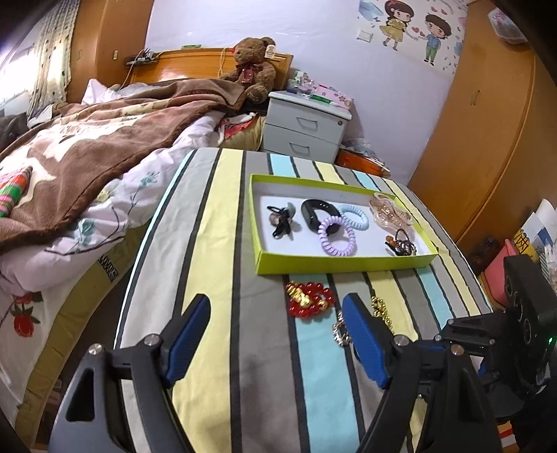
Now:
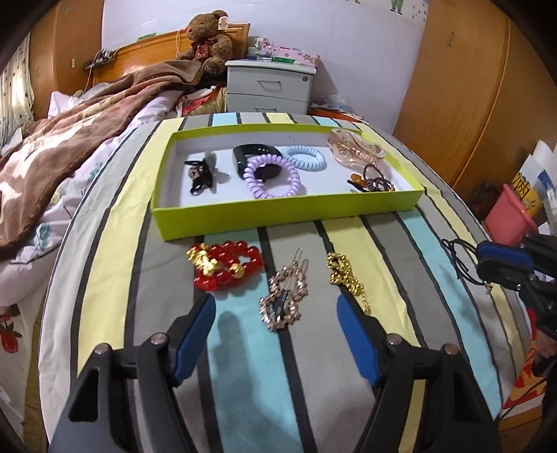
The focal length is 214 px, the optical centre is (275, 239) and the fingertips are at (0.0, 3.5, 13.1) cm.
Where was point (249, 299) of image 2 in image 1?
[325, 325]
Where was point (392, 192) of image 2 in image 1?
[415, 256]
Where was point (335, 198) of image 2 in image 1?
[381, 260]
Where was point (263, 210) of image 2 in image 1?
[334, 263]
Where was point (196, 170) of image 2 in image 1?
[278, 217]
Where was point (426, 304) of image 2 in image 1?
[430, 337]
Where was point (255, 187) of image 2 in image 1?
[326, 242]
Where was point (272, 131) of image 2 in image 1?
[328, 188]
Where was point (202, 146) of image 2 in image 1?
[273, 191]
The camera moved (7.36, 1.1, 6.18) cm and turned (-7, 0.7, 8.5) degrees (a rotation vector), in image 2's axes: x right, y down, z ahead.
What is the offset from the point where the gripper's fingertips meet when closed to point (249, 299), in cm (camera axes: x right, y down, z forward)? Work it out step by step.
Same point in image 1: (325, 325)
Lens distortion: too large to triangulate
Depth ≈ 13.9 cm
Right of the camera ≈ -1.8 cm
Down from the camera ≈ 4.0 cm
From the fingertips = (right, down, depth) − fingertips = (-1.8, 4.0, 13.9) − (0.0, 3.5, 13.1) = (-1.8, 0.5, 0.8) cm
Is that point where the fingertips would close? maybe
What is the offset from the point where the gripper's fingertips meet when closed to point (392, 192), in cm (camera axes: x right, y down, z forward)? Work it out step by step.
Same point in image 1: (415, 256)
Lens distortion: too large to triangulate
Depth ≈ 18.8 cm
Right of the camera ≈ 11.7 cm
Down from the camera ≈ -4.7 cm
From the fingertips = (right, down, depth) − fingertips = (11.7, -4.7, 18.8) − (0.0, 3.5, 13.1) = (11.7, -8.2, 5.7) cm
Is that point where the fingertips would close? no
